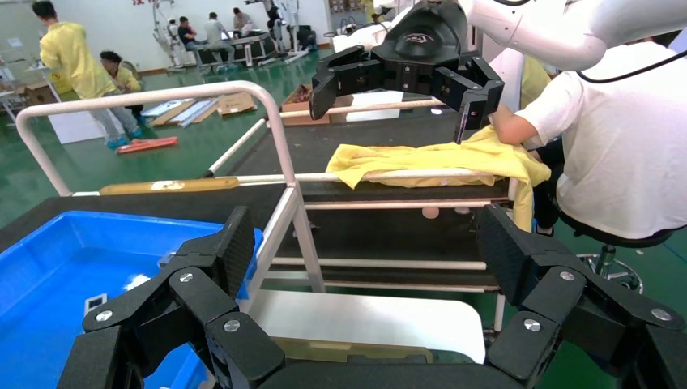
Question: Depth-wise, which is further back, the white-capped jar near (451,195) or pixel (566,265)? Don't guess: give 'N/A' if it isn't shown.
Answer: N/A

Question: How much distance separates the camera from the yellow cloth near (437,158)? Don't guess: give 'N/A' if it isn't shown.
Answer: 1.22m.

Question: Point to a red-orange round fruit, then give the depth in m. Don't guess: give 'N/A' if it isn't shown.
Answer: N/A

